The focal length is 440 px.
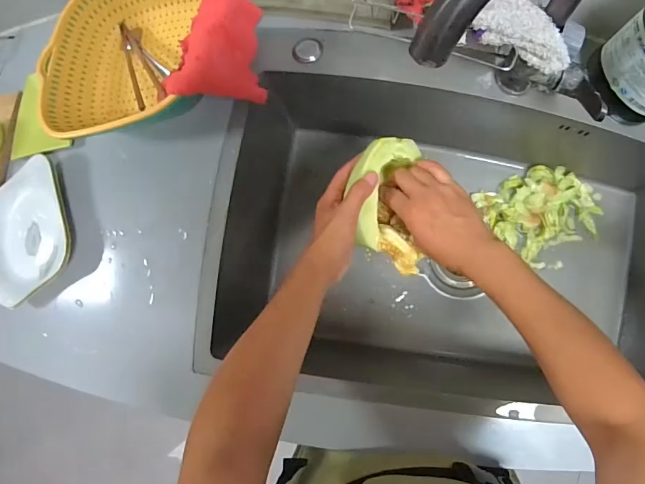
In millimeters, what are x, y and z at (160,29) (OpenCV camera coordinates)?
(-240, -305, 541)

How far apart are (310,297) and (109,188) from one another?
33.6cm

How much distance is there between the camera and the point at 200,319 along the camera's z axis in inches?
20.12

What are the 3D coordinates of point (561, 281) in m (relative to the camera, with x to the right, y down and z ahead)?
(0.391, 0.057, 0.644)

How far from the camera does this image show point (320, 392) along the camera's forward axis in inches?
19.69

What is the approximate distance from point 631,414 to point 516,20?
0.340 meters

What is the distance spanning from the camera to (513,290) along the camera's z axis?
361 mm

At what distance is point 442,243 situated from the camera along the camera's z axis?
41.4cm

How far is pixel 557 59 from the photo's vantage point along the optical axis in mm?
324

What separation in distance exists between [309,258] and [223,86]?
0.210 meters

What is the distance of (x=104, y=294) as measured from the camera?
0.536m

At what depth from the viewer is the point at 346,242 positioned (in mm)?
446

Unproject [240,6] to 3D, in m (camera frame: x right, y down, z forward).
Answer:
(-0.100, -0.262, 0.431)

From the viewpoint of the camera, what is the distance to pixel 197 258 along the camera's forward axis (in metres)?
0.520

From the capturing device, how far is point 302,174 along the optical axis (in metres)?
0.832
